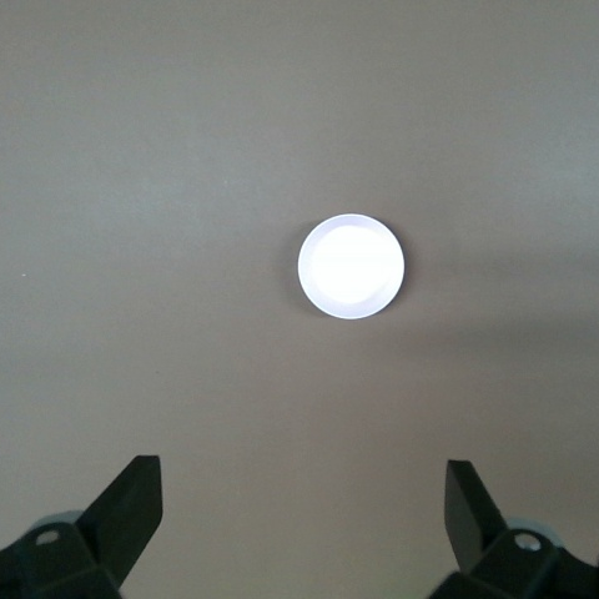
**Question:** Before I do anything, I need to know how wide the white bowl is. A rough figure will do.
**Answer:** about 13cm

**Question:** Estimate the distance between the camera and the white bowl. A rough figure will do.
**Answer:** about 59cm

